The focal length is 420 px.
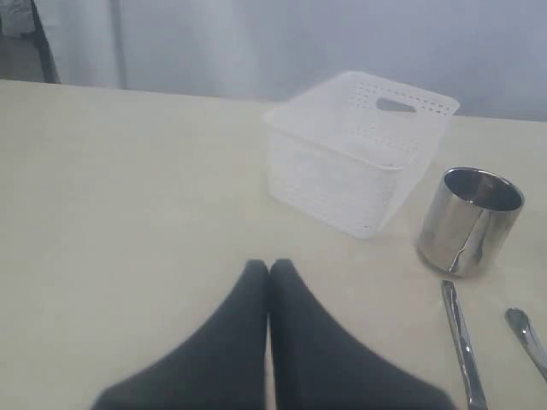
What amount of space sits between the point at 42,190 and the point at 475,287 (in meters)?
0.430

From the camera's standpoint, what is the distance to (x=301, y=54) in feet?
2.798

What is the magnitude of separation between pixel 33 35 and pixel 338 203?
81.1 centimetres

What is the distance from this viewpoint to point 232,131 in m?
0.594

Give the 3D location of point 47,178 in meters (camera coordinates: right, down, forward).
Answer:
(-0.241, -0.008, 0.455)

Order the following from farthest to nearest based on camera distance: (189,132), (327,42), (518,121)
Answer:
(327,42), (518,121), (189,132)

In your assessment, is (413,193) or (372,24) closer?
(413,193)

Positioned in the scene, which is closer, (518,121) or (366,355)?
(366,355)

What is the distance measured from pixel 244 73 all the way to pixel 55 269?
0.638 meters

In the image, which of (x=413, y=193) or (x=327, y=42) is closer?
(x=413, y=193)

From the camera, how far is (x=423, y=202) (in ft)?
1.602

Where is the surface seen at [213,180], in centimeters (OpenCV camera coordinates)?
(-6.7, -0.6, 48.2)

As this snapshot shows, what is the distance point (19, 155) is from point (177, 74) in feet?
1.575

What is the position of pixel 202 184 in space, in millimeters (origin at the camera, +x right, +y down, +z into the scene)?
(-78, -2, 475)

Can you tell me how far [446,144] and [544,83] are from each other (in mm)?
390

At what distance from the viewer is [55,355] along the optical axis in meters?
0.285

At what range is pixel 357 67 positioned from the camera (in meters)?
0.856

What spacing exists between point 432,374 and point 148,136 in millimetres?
428

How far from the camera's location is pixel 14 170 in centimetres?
46.3

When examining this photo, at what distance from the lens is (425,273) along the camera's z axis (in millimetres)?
386

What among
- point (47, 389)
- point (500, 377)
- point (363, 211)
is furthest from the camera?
point (363, 211)

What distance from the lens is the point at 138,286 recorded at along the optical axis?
1.119 ft

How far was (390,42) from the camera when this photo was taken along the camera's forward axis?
82.3 centimetres
